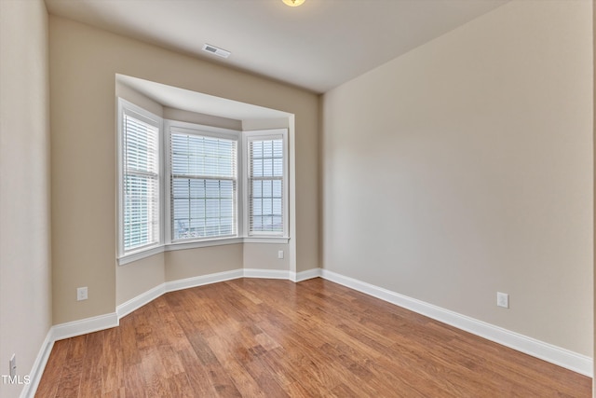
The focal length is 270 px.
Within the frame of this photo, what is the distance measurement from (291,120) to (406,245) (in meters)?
2.47

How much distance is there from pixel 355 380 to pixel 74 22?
3.90m

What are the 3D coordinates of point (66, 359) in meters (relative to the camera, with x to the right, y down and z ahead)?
(-1.85, 1.28, 2.15)

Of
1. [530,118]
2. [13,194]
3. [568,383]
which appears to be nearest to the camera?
[13,194]

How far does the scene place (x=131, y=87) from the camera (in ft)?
10.0

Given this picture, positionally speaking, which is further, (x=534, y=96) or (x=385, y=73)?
(x=385, y=73)

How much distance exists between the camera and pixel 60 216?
2455 mm

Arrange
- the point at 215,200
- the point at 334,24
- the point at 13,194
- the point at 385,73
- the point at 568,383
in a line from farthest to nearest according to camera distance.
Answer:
the point at 215,200 → the point at 385,73 → the point at 334,24 → the point at 568,383 → the point at 13,194

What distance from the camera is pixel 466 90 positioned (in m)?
2.62

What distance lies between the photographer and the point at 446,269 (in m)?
2.78

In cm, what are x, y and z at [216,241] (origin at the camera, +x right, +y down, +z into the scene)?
(-124, 65, 412)

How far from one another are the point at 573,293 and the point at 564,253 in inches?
11.6

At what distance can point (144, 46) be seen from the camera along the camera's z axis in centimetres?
289

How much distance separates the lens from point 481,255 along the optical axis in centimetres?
252

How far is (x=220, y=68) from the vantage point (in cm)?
338

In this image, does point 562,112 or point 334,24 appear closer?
point 562,112

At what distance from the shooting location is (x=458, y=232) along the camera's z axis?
268cm

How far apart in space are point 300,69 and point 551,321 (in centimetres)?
357

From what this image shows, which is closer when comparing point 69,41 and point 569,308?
point 569,308

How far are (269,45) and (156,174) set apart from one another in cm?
216

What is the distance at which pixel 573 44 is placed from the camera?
1998mm

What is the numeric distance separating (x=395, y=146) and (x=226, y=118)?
2.59 meters

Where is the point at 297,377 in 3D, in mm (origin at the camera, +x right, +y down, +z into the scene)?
(-3, 1281, 1935)
